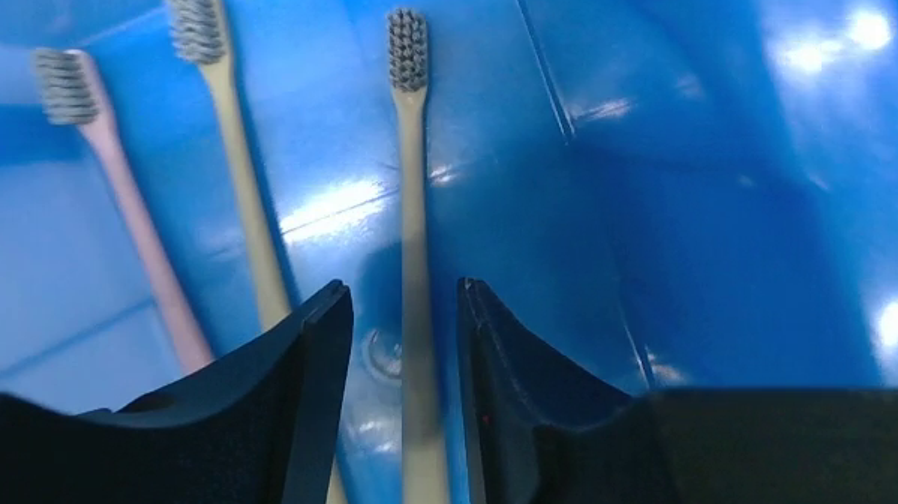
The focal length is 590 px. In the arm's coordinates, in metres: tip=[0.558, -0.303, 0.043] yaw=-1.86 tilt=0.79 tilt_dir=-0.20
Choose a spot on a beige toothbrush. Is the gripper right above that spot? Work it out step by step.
Beige toothbrush: at (411, 228)
Where the gripper would land: (406, 286)
Error right in the image ~ 0.002 m
Error up in the image ~ 0.015 m
Image right, in the arm's axes = (cos(yaw), sin(yaw)) = (cos(-1.86), sin(-1.86)) = (-0.285, -0.958)
Image up, in the arm's axes = (-sin(yaw), cos(yaw)) = (0.958, -0.285)
Move = error right * image right + error up * image up = 0.002 * (-0.285, -0.958) + 0.015 * (0.958, -0.285) = (0.014, -0.006) m
Target = tip + move = (0.558, -0.303) + (0.014, -0.006) = (0.572, -0.309) m
Distance to move = sqrt(0.014**2 + (-0.006)**2) = 0.015 m
Lined up (within 0.02 m)? 0.015 < 0.02, so yes
